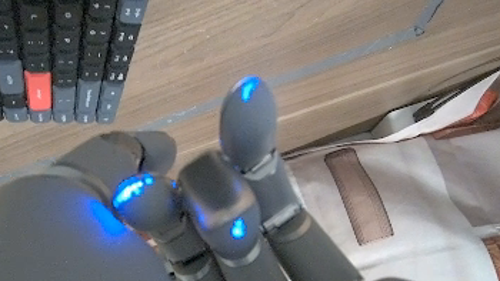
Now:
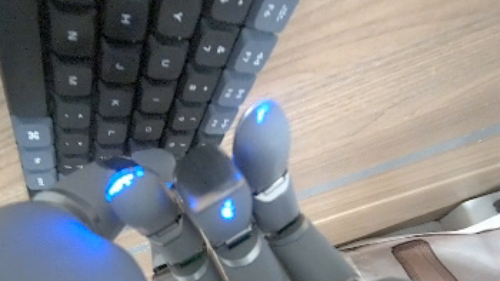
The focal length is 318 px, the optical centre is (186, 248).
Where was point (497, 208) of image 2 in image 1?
[415, 118]
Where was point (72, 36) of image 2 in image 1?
out of view
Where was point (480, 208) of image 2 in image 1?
[402, 119]
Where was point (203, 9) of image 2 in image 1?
out of view
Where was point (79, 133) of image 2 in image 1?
[3, 16]
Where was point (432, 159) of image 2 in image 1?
[350, 64]
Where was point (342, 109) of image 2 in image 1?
[254, 6]
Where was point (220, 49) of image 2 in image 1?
out of view
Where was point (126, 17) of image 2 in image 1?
out of view
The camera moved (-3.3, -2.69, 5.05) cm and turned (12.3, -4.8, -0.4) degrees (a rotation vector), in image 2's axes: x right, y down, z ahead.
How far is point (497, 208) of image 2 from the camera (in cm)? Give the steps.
Same point in image 1: (415, 118)
Lens distortion: small, but non-square pixels can throw off triangulation
Depth by eye ≈ 44.5 cm
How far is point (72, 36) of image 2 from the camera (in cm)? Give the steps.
Same point in image 1: out of view, so can't triangulate
Depth by eye ≈ 12.1 cm
